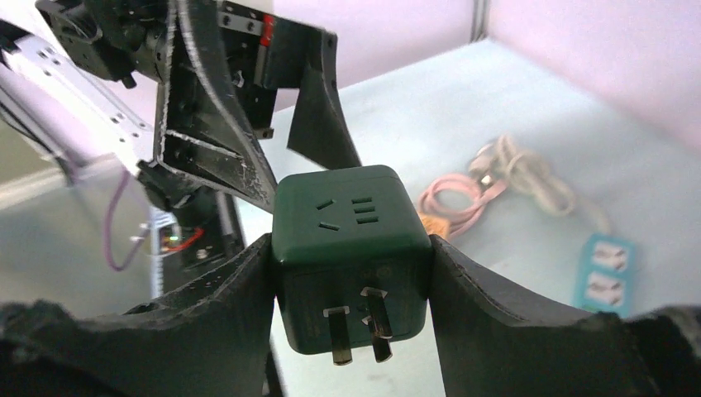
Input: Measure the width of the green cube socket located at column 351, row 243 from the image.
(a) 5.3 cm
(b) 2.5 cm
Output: a
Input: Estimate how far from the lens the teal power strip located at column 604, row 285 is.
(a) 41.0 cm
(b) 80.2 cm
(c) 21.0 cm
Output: a
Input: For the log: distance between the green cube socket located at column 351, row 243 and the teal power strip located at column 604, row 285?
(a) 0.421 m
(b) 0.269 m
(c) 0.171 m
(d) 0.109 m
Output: a
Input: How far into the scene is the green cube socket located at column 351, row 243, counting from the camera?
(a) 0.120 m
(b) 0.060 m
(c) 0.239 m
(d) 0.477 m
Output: a
